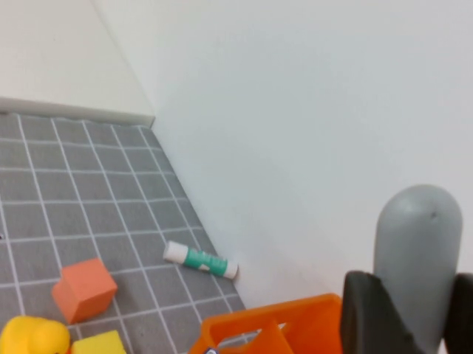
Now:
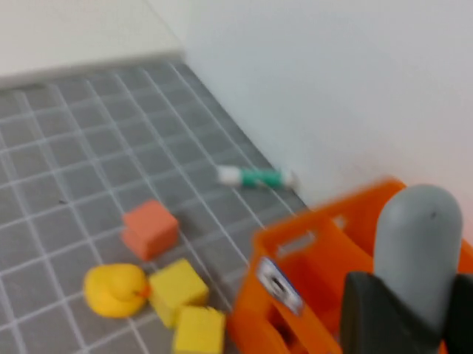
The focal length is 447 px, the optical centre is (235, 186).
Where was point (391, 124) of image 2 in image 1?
[341, 243]
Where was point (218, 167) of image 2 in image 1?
[166, 240]
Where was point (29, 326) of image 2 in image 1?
out of view
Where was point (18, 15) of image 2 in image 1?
[2, 41]
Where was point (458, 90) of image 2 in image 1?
hidden
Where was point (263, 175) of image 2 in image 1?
[208, 261]
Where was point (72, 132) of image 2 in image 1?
[26, 168]
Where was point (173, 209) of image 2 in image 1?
[113, 273]
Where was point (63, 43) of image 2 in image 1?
[40, 80]
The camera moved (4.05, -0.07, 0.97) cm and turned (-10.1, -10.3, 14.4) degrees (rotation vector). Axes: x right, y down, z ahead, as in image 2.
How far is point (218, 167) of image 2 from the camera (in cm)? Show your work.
Same point in image 1: (166, 240)
Lens distortion: small
Without the rotation = (166, 240) rotated by (10.1, 10.3, -14.4) degrees = (252, 167)
Parallax in x = 252 - 218 = 34 px
Pixels from centre = 252 - 235 = 17 px
Depth = (focal length · move right - pixels from centre · move ahead) / parallax = (447 · 4.05 - 17 · 0.97) / 34 = (1810.35 - 16.49) / 34 = 1793.86 / 34 = 52.8 cm
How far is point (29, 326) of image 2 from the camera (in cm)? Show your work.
Same point in image 1: out of view, so can't triangulate
Estimated depth ≈ 36.9 cm
